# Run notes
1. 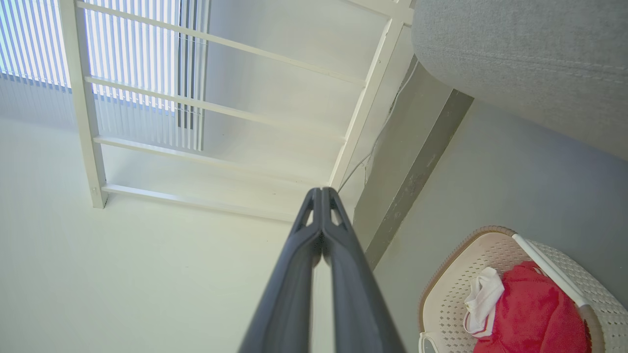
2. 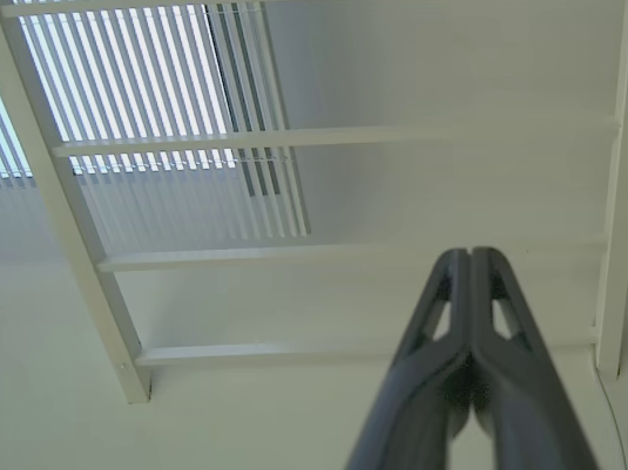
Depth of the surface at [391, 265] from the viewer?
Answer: 1.107 meters
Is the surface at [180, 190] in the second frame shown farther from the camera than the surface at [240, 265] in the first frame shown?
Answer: Yes
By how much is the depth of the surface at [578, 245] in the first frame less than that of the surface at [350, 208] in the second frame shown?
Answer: 0.782 meters
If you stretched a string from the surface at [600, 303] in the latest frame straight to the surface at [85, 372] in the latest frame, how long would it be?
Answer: 0.976 meters
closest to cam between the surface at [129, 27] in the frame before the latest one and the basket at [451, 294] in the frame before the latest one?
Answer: The basket at [451, 294] in the frame before the latest one
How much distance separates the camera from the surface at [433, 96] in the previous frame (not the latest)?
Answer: 0.685 meters
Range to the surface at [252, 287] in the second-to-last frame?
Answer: 0.928 meters
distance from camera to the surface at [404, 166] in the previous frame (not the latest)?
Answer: 0.766 meters
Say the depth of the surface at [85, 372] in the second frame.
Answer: 1.236 meters
